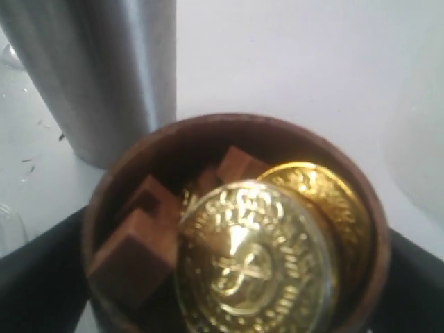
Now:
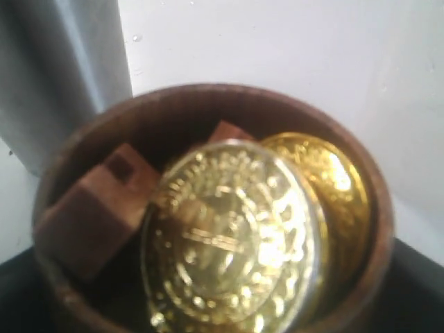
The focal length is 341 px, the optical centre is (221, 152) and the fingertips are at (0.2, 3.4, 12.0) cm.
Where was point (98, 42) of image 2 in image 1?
[158, 50]
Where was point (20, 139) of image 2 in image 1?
[78, 128]
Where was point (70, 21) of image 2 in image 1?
[138, 31]
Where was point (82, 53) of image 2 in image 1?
[144, 59]
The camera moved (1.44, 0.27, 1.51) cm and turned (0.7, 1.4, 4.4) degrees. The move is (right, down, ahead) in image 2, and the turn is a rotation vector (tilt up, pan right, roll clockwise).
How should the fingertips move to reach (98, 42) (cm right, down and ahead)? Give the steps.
Same point in image 1: (158, 50)
Lens distortion: small
With the camera's turn undone = (158, 50) rotated by (-0.7, -1.4, -4.4) degrees = (142, 59)
Shift in x = 142 - 98 = 44 px
Pixels from centre = 142 - 221 = -79 px
Depth = (focal length × move right - pixels from centre × move ahead) / shift = (341 × 1.44 - (-79) × 1.51) / 44 = (491.04 - (-119.29)) / 44 = 610.33 / 44 = 13.9 cm
Right of the camera = (x - centre x) × depth / focal length = (98 - 221) × 13.9 / 341 = -5.0 cm
Down from the camera = (y - centre y) × depth / focal length = (42 - 152) × 13.9 / 341 = -4.5 cm
Offset = (right, down, depth) - fingertips = (-5.0, -4.5, 13.9) - (0.2, 3.4, 12.0) = (-5.2, -7.9, 1.9) cm
Would the fingertips close on that exact spot? no
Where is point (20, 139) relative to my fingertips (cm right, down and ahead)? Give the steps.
Same point in image 1: (78, 128)
Lens distortion: small
With the camera's turn undone = (78, 128) rotated by (-0.7, -1.4, -4.4) degrees = (67, 143)
Shift in x = 67 - 20 = 47 px
Pixels from centre = 67 - 221 = -154 px
Depth = (focal length × move right - pixels from centre × move ahead) / shift = (341 × 1.44 - (-154) × 1.51) / 47 = (491.04 - (-232.54)) / 47 = 723.58 / 47 = 15.4 cm
Right of the camera = (x - centre x) × depth / focal length = (20 - 221) × 15.4 / 341 = -9.1 cm
Down from the camera = (y - centre y) × depth / focal length = (139 - 152) × 15.4 / 341 = -0.6 cm
Offset = (right, down, depth) - fingertips = (-9.1, -0.6, 15.4) - (0.2, 3.4, 12.0) = (-9.3, -4.0, 3.4) cm
Would the fingertips close on that exact spot? no
